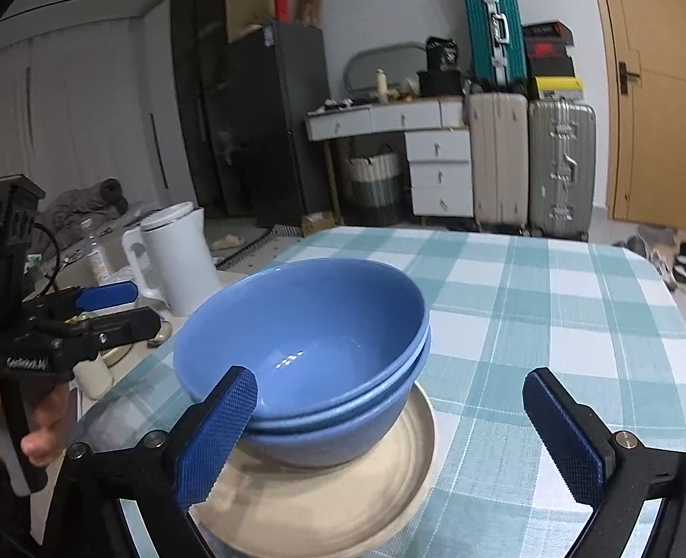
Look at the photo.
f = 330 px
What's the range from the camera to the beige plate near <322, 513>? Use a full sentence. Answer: Along the camera's viewing axis, the beige plate near <322, 513> is 18.9 centimetres out.
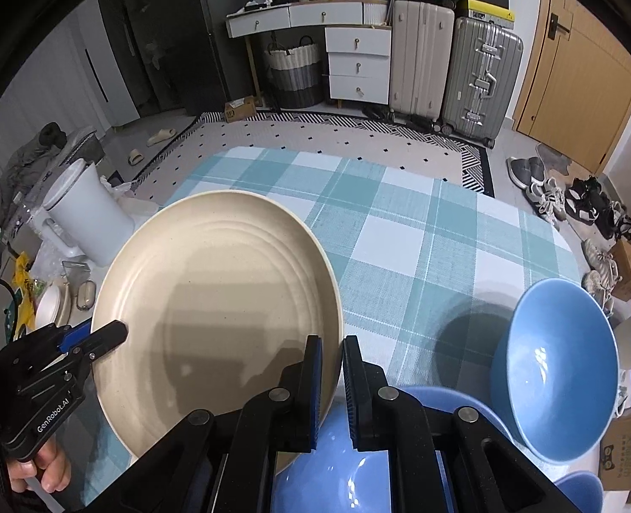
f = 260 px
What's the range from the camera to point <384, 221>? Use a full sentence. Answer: Along the camera's viewing axis, point <384, 221> is 34.1 centimetres out.
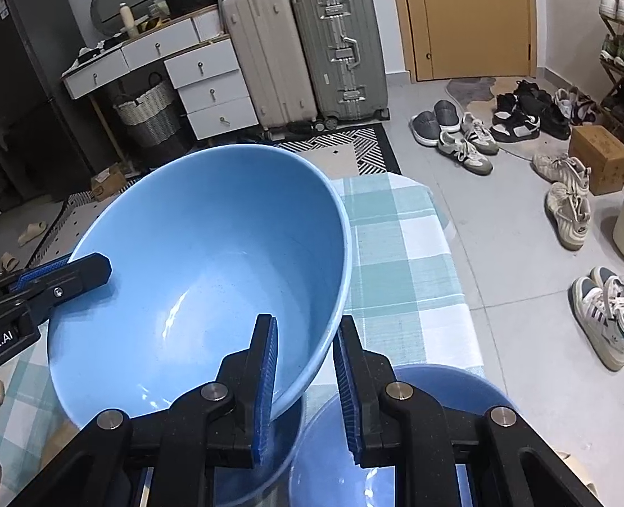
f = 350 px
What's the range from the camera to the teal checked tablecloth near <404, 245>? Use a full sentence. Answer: Along the camera's viewing axis, the teal checked tablecloth near <404, 245> is 46.5 centimetres out.
